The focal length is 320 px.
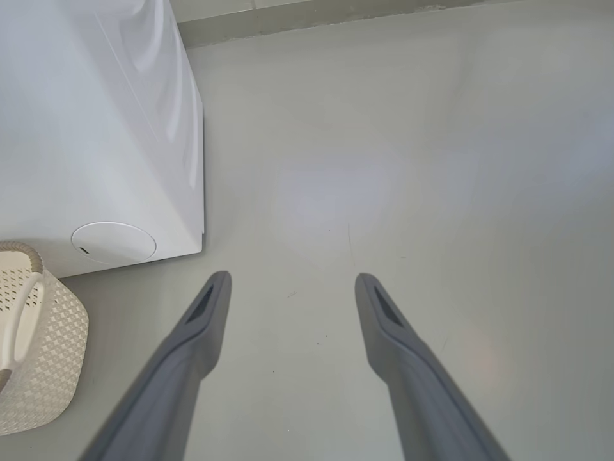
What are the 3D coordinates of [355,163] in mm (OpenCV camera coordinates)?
(88, -119, 566)

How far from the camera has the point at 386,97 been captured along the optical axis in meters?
0.67

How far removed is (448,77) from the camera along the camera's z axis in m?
0.70

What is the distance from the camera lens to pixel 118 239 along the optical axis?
39.1 cm

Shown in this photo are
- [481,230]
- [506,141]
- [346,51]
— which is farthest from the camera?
[346,51]

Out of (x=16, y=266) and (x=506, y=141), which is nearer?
(x=16, y=266)

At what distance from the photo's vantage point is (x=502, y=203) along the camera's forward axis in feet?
1.63

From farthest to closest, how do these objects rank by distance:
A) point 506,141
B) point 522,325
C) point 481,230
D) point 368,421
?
point 506,141 > point 481,230 > point 522,325 > point 368,421

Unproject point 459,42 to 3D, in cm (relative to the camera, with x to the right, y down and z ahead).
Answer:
(37.9, -46.7, 78.4)

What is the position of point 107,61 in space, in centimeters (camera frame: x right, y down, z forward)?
(-17.2, -14.7, 25.2)

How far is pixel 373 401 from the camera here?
0.35 metres

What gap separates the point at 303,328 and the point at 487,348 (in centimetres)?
21.8

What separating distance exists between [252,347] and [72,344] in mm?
228

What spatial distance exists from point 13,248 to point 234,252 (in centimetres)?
27.7

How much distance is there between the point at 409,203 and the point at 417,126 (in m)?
0.20

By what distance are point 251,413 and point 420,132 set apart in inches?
21.44

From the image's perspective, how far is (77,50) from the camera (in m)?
0.21

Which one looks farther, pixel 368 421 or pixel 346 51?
pixel 346 51

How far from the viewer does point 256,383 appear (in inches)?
14.33

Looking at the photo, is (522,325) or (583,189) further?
(583,189)

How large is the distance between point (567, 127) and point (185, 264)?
0.72 meters

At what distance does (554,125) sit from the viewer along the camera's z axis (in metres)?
0.59

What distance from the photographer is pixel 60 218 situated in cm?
33.8
